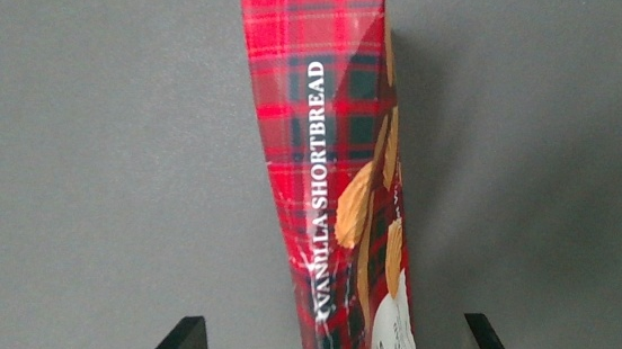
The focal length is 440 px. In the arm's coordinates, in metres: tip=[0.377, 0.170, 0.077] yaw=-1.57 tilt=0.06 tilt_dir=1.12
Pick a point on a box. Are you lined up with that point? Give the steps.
Box: at (331, 161)
Spot straight below the gripper: (331, 319)
Gap right in the image ≈ 0.006 m
Gap up in the image ≈ 0.063 m
Image right, in the arm's axes = (cos(yaw), sin(yaw)) = (cos(-1.57), sin(-1.57)) = (0.001, -1.000)
Image up, in the arm's axes = (-sin(yaw), cos(yaw)) = (1.000, 0.001)
Move = gap right * image right + gap up * image up = 0.006 * (0.001, -1.000) + 0.063 * (1.000, 0.001) = (0.063, -0.006) m
Target = tip + move = (0.377, 0.170) + (0.063, -0.006) = (0.440, 0.164) m
Distance to move = sqrt(0.063^2 + (-0.006)^2) = 0.063 m
Lined up (within 0.02 m)? 0.063 >= 0.02, so no
